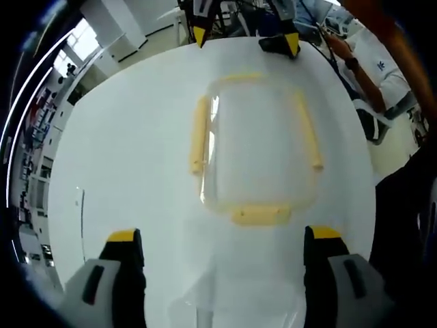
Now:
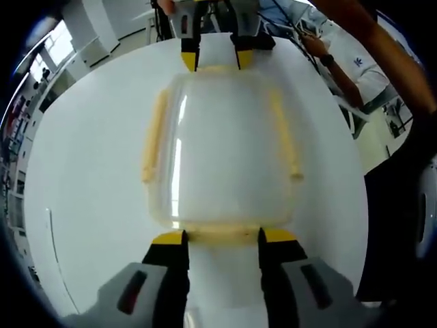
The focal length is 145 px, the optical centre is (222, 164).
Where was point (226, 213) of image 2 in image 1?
[260, 196]
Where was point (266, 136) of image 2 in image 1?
[293, 135]
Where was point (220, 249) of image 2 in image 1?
[254, 227]
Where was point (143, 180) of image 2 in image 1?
[193, 170]
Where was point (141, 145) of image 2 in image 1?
[188, 141]
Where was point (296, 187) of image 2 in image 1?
[317, 177]
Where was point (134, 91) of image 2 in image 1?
[175, 95]
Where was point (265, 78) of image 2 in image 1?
[291, 84]
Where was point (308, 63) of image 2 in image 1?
[330, 69]
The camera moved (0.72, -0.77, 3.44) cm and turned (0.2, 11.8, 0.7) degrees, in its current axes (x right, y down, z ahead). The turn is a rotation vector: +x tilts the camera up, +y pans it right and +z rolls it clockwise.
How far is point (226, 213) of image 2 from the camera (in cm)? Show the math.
Same point in image 1: (260, 196)
Lens distortion: small
Without the rotation = (260, 196) rotated by (-0.2, -11.8, -0.7) degrees = (230, 195)
Shift in y = 195 - 213 = -18 px
Pixels from centre = 195 - 164 = 31 px
Depth = (focal length * move down - pixels from centre * move ahead) / shift = (145 * (-0.77) - 31 * 3.44) / (-18) = (-111.65 - 106.64) / (-18) = -218.29 / (-18) = 12.1 cm
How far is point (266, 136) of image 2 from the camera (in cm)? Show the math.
Same point in image 1: (293, 135)
Lens distortion: too large to triangulate
Depth by eye ≈ 14.8 cm
